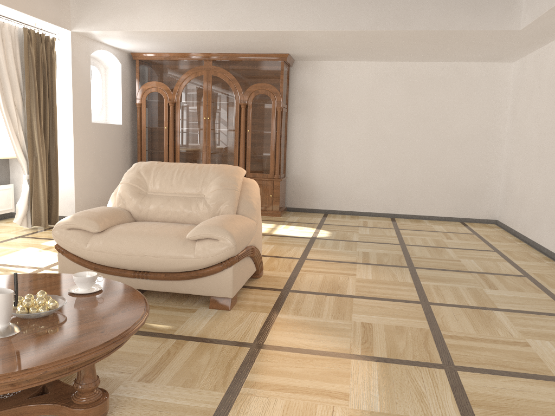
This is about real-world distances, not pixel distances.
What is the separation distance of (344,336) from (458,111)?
17.0 feet

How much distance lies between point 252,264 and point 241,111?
3.79m

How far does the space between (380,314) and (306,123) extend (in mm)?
4652

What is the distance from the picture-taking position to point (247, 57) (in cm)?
678

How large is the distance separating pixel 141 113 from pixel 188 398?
19.2ft

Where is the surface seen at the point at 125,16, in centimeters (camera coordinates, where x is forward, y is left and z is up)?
(557, 176, 222)

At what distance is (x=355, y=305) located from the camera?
3305 millimetres

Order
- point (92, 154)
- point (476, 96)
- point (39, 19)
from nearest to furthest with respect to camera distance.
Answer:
1. point (39, 19)
2. point (92, 154)
3. point (476, 96)

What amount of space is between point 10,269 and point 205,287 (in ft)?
5.99

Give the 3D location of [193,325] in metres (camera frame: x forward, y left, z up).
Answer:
(2.86, 0.50, -0.70)

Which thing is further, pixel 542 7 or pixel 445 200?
pixel 445 200

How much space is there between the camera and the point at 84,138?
6.13m

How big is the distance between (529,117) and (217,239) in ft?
15.5

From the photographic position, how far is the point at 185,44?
20.7 feet

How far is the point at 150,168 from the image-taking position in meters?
3.82

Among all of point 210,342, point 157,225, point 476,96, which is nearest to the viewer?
point 210,342

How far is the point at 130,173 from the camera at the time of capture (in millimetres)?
3814

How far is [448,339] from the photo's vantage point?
2789 millimetres

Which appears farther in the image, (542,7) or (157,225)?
(542,7)

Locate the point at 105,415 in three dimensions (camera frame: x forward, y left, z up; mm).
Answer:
(1873, 671, -810)

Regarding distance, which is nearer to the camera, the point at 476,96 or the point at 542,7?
the point at 542,7

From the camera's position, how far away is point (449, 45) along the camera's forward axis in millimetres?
5764

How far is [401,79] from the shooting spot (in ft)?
23.1
